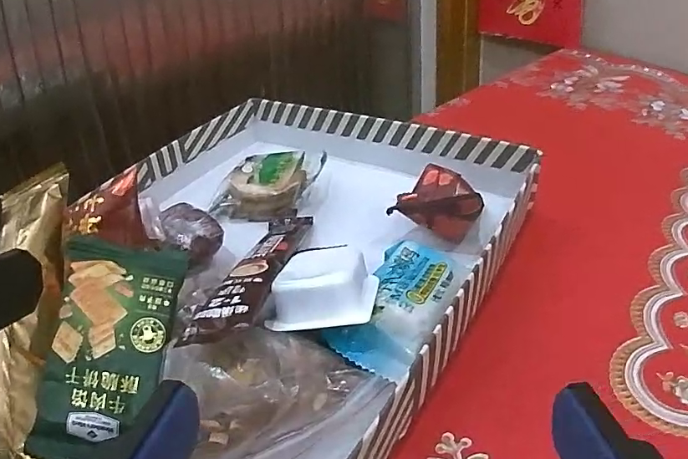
Q1. Which half of the picture (left or right) would you mask so that the green cracker packet at 104,341 disappears?
A1. left

Q2. Putting the red wrapped candy at 443,203 and the green cracker packet at 104,341 in a lunchbox without changing their sideways order in the image, on which side does the green cracker packet at 104,341 end up: right or left?
A2. left

Q3. Numbering the items starting from the image's right edge, which gets number 1, the long gold packet at 13,379 or the red wrapped candy at 443,203?
A3. the red wrapped candy

